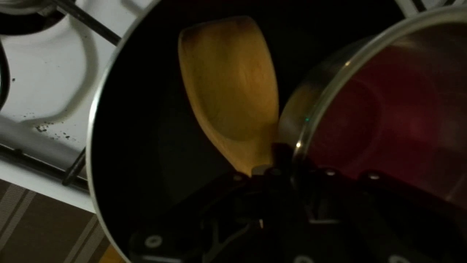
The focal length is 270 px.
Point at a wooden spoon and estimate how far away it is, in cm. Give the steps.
Position in the image: (233, 80)
Edge pixels: (192, 108), (277, 84)
Span in the image = √((277 − 192)² + (108 − 84)²) = 88 px
Actual span ≈ 7.2 cm
Distance = focal length × actual span ÷ span in the image = 270 × 7.2 ÷ 88 = 22.1 cm
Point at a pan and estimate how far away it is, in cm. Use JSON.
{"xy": [146, 142], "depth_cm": 20.3}
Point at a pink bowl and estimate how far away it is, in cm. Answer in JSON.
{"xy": [397, 120], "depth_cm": 22.3}
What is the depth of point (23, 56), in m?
0.200
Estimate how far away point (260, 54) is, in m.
0.211
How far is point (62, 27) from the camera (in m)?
0.202
